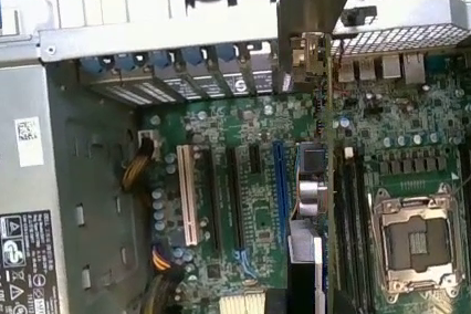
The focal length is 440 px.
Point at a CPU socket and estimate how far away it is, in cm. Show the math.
Position in the image: (417, 231)
Edge pixels: (413, 197), (422, 290)
Size in pixels = sqrt((422 - 413)^2 + (290 - 197)^2) = 93 px
Real size: about 8.2 cm
Depth = focal length * real size / size in pixels = 440 * 8.2 / 93 = 38.8 cm
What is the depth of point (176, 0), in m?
0.403
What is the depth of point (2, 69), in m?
0.236
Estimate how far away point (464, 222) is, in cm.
38.7
